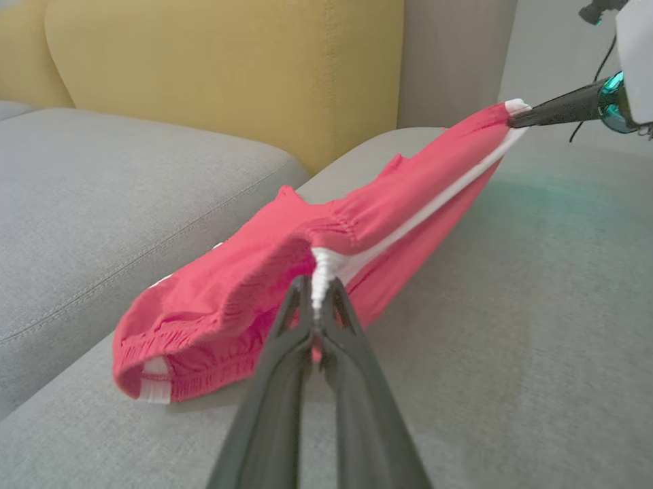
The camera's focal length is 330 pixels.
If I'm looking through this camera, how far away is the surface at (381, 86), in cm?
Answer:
About 69.9 cm
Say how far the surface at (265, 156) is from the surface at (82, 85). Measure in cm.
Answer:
About 88.8 cm
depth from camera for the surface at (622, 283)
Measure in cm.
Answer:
About 24.9 cm
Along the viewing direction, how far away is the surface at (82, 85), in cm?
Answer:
About 102.9 cm
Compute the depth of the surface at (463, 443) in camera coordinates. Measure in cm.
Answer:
About 16.3 cm
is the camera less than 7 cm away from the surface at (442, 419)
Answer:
No
